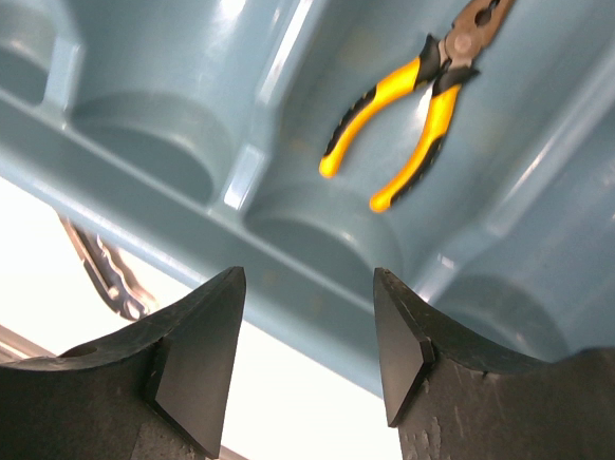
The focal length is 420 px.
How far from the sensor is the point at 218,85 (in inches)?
10.32

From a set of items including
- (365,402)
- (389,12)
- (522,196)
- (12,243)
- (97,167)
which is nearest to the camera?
(522,196)

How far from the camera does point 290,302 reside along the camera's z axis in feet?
0.73

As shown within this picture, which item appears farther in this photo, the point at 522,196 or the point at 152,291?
the point at 152,291

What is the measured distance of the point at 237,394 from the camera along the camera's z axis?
0.37m

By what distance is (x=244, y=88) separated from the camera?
0.831 feet

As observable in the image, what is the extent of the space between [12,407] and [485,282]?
269 millimetres

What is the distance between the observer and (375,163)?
256 millimetres

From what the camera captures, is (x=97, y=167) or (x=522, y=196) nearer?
(x=522, y=196)

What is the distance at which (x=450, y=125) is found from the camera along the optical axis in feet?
0.76

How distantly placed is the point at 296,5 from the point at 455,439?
17.0 centimetres

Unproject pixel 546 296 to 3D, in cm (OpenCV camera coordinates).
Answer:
(15.7, 4.4, 26.4)

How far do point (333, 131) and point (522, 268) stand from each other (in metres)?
0.15

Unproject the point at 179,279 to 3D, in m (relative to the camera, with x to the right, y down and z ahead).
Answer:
(-0.067, 0.026, 0.221)

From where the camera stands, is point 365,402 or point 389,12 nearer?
point 389,12

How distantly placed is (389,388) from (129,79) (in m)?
0.24

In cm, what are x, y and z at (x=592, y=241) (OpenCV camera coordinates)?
(17.4, 0.7, 24.4)

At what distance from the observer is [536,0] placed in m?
0.19

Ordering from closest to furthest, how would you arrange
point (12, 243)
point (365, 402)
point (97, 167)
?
point (97, 167) < point (365, 402) < point (12, 243)

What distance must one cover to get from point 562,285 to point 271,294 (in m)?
0.19

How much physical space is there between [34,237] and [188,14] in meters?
0.24

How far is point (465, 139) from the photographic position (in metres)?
0.23

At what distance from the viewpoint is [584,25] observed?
0.18m
